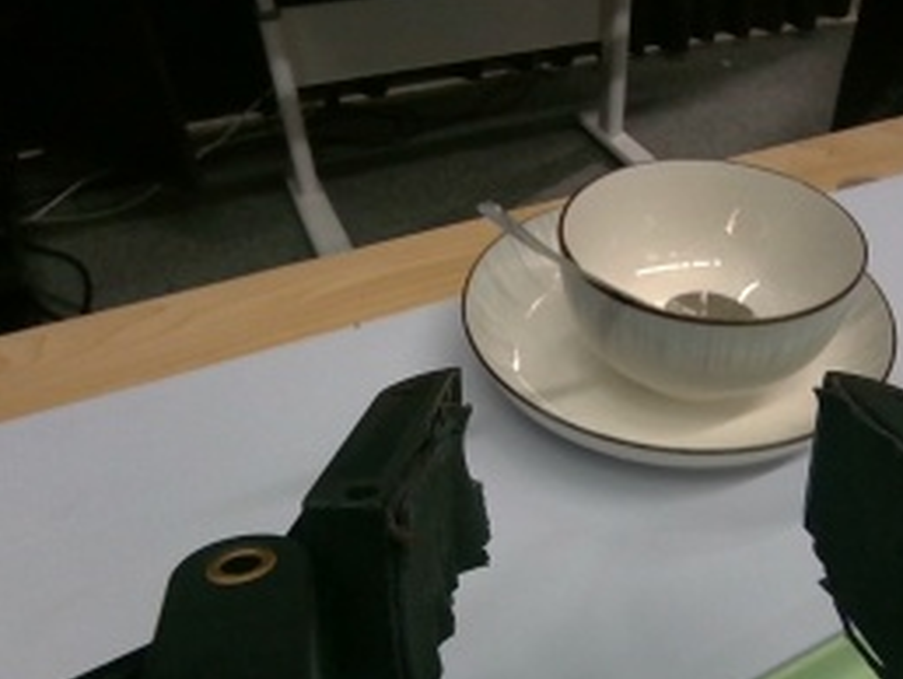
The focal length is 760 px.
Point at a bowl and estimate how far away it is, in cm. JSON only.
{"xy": [715, 253], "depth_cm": 32.7}
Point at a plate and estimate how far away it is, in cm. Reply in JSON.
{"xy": [582, 400], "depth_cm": 30.8}
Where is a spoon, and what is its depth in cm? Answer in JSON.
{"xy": [526, 239], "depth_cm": 34.5}
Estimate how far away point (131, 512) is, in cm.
27.5
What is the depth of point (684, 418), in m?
0.300
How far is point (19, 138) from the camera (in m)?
1.699
